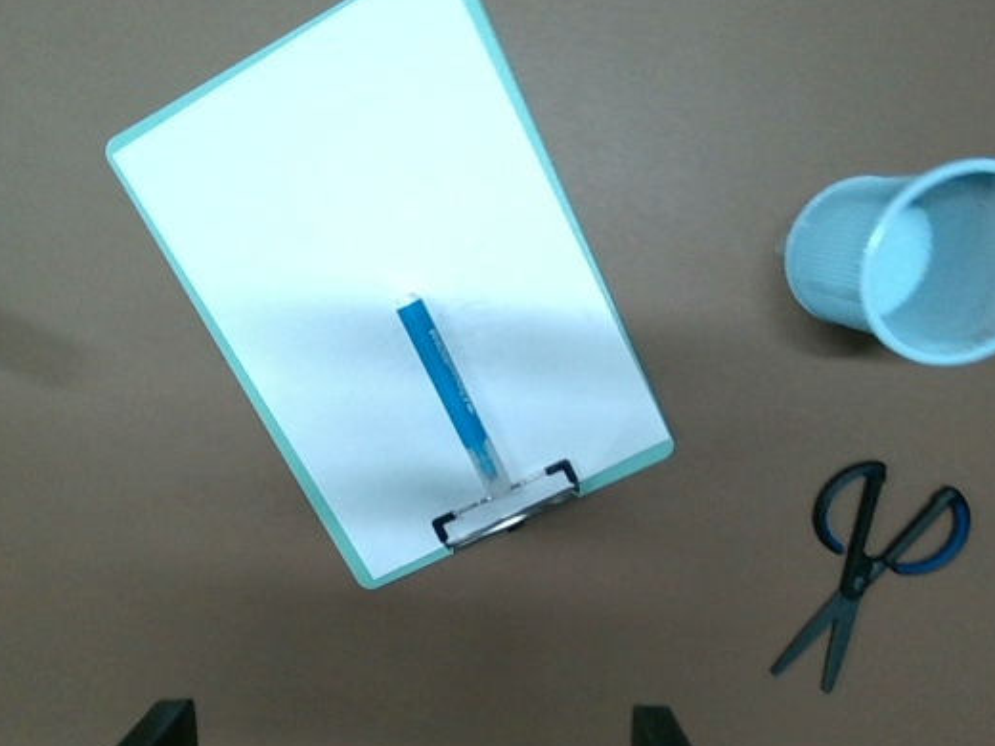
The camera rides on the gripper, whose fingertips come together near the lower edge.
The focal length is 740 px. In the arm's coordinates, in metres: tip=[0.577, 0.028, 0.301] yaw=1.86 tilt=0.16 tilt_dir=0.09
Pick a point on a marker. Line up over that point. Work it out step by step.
Marker: pixel (450, 391)
Where the gripper would land: (461, 426)
Error right in the picture ~ -0.006 m
Error up in the picture ~ 0.022 m
Picture right, in the arm's axes = (cos(yaw), sin(yaw)) = (cos(1.86), sin(1.86)) = (-0.285, 0.958)
Picture up, in the arm's axes = (-sin(yaw), cos(yaw)) = (-0.958, -0.285)
Move = error right * picture right + error up * picture up = -0.006 * (-0.285, 0.958) + 0.022 * (-0.958, -0.285) = (-0.019, -0.012) m
Target = tip + move = (0.577, 0.028) + (-0.019, -0.012) = (0.558, 0.016) m
Length of the move = sqrt((-0.019)**2 + (-0.012)**2) = 0.022 m
Lined up to begin with (within 0.02 m)? 0.022 >= 0.02, so no
